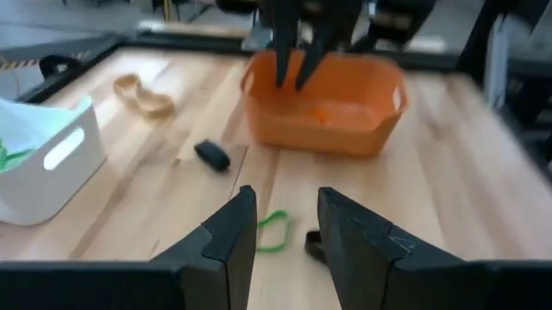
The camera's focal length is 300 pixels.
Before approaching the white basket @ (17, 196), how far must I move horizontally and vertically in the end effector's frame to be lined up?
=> Left 23.6 cm, down 8.1 cm.
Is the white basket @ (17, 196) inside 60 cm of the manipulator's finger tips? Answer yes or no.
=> Yes.
